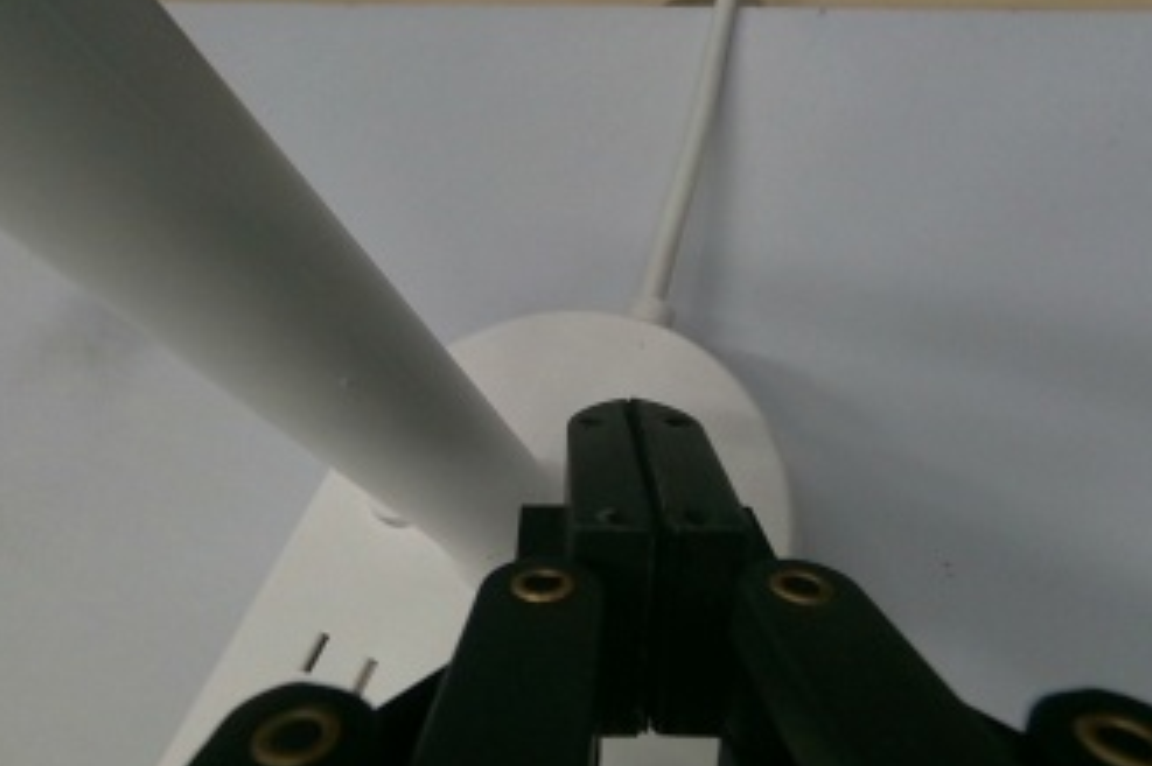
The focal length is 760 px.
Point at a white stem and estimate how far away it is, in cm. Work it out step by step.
Position in the image: (194, 250)
Endpoints: (127, 313), (261, 129)
Apparent size = √((261 - 127)² + (313 - 129)²) = 228 px
True size ≈ 2.1 cm
Distance = focal length · true size / apparent size = 760 · 2.1 / 228 = 7.0 cm
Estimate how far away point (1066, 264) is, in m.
0.163
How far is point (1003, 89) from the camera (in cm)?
18.8
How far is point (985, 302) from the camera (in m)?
0.165
